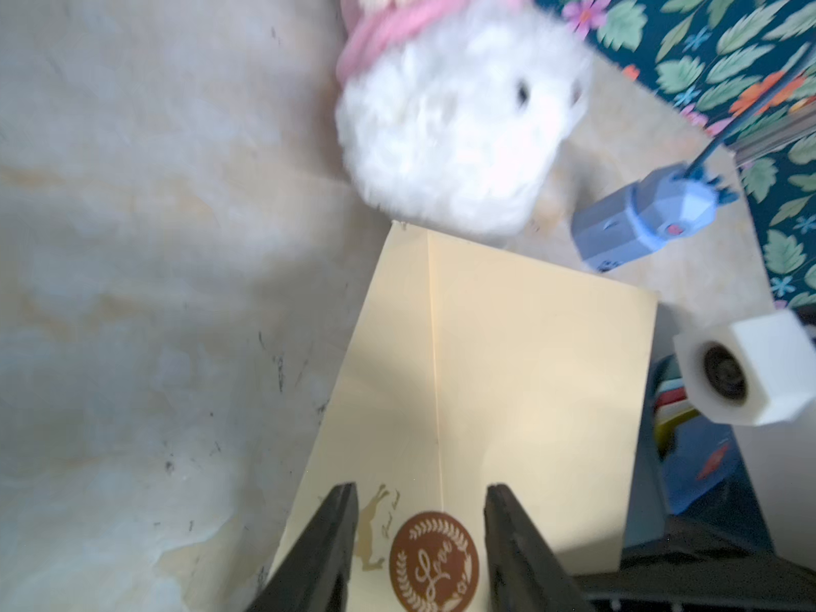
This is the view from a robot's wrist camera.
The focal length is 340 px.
Query: right or left: the cream envelope at pixel 490,383 position relative to gripper in the photo?
Result: right
Query: Is the white plush bunny at pixel 463,77 on the left-hand side of the gripper? Yes or no?
Result: no
Query: where is the round brown seal at pixel 419,566 relative to the cream envelope at pixel 490,383 in camera left/right, up/down, forward/back terms? Give it in cm.
Result: left: 2.6cm, down: 4.9cm, back: 2.1cm
Query: robot gripper, reach the white plush bunny at pixel 463,77: which vertical image direction?
Result: up
